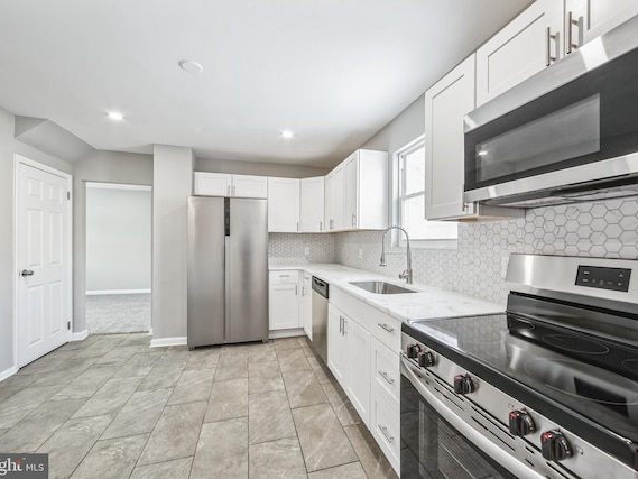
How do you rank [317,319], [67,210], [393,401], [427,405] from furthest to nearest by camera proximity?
1. [67,210]
2. [317,319]
3. [393,401]
4. [427,405]

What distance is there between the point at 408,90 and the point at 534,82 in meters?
1.42

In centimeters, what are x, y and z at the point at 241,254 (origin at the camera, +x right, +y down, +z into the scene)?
(-92, 18, 354)

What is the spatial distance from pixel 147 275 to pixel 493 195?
7466 mm

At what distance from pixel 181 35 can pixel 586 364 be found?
2.43 meters

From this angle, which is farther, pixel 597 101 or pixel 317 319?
pixel 317 319

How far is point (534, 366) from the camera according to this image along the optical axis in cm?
84

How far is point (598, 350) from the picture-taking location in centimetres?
94

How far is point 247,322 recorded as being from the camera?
3554 millimetres

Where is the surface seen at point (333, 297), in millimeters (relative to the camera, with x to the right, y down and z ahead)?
(133, 508, 2526)

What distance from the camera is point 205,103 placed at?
2600 millimetres

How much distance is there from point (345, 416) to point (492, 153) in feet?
6.36

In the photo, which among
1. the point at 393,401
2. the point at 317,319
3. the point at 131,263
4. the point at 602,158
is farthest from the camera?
the point at 131,263

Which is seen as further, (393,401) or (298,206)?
(298,206)

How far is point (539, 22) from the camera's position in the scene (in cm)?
106

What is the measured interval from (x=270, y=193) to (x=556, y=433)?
384cm

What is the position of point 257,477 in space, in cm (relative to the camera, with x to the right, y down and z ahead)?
(-33, 128, 158)

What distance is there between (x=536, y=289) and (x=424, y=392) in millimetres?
699

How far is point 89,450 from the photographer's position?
1.82 metres

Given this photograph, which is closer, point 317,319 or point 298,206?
point 317,319

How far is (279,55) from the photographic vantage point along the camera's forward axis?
74.8 inches

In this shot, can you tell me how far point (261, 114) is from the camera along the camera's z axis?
279 cm

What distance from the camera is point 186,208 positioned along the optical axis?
12.1ft
